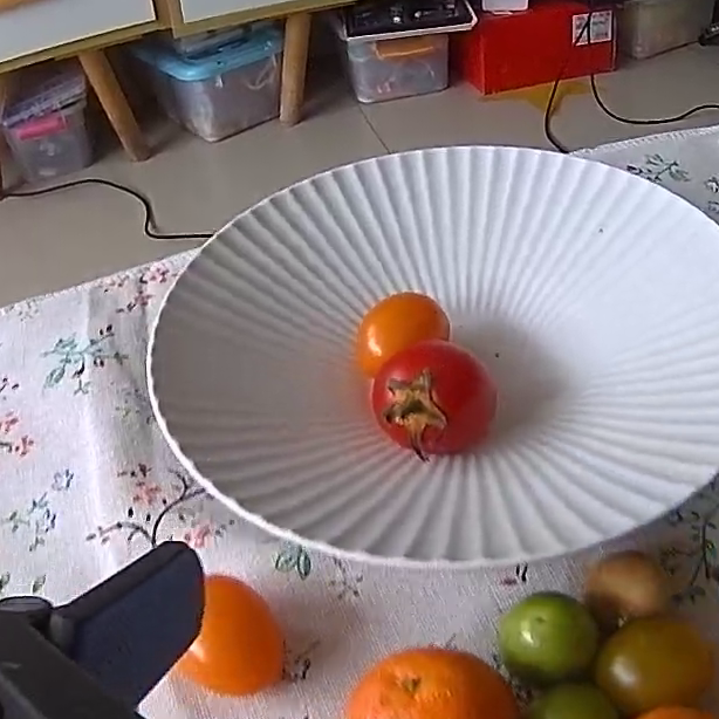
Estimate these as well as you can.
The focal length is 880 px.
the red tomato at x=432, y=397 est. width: 3.9 cm
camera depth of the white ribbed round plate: 31.1 cm
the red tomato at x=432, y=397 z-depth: 26.0 cm
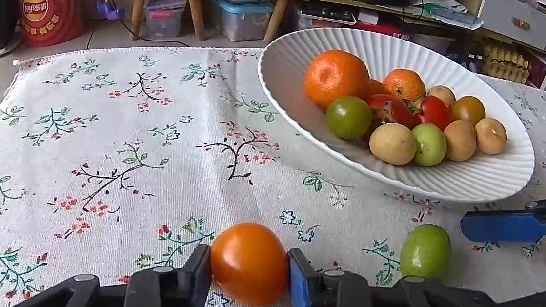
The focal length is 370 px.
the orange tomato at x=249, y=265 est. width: 2.9 cm
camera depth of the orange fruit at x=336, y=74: 21.1 cm
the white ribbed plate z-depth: 18.8 cm
